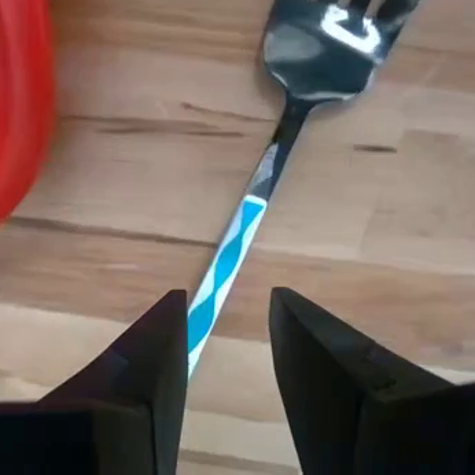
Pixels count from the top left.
Query: Which direction on screen, down or up, brings the teal patterned handle at (234, 249) to the fork at (337, 19)?
Result: Up
Query: Tell me if the gripper is on the right or left side of the fork at (337, 19) as shown in the photo.
Result: Left
Query: With respect to the teal patterned handle at (234, 249), is the fork at (337, 19) on the right or the left as seen in the photo?
Result: Right
